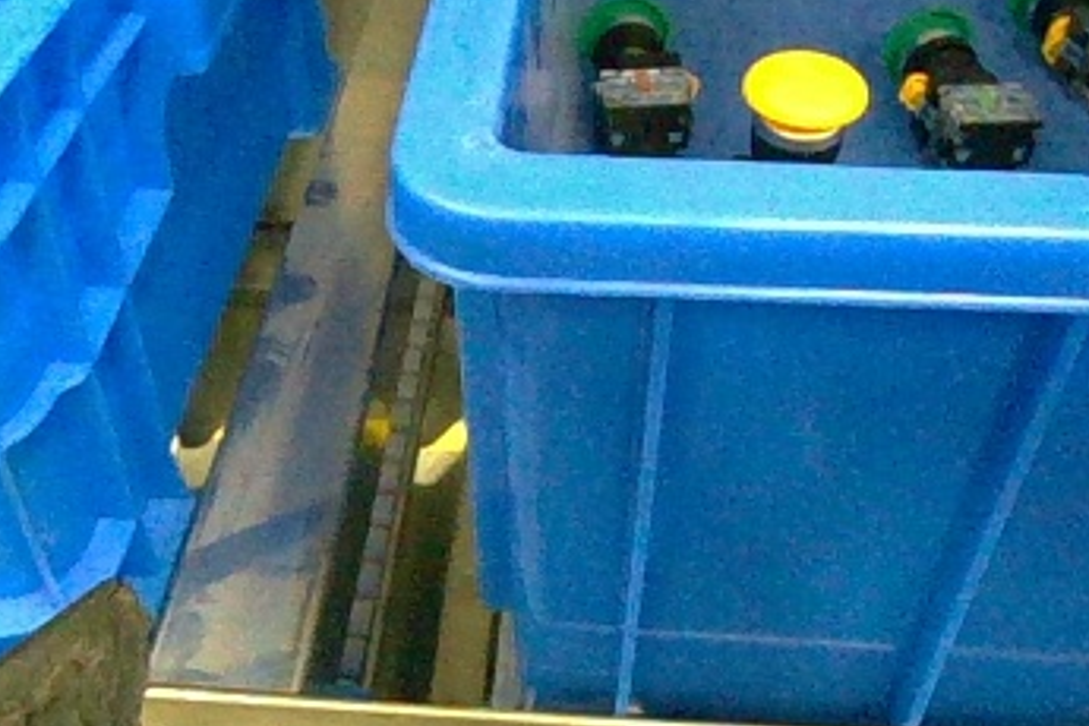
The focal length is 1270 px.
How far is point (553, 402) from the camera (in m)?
0.225
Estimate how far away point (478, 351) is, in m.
0.221
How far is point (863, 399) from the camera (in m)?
0.213
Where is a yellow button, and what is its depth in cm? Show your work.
Location: (800, 89)
Opposite edges: (743, 93), (869, 93)
Apparent size = 869 − 743 = 126 px
Physical size ≈ 4.3 cm
Distance from the camera = focal length × physical size ÷ apparent size = 1270 × 4.3 ÷ 126 = 43.3 cm
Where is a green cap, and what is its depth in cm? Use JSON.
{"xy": [926, 26], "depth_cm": 53.1}
